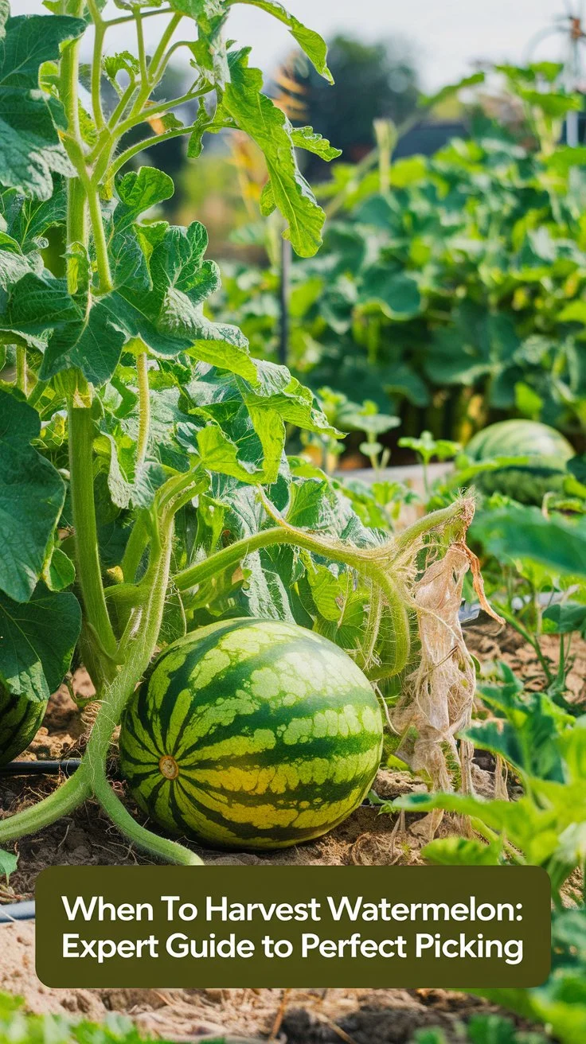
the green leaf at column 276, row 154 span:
0.7 ft
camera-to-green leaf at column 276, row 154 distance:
5.0 ft
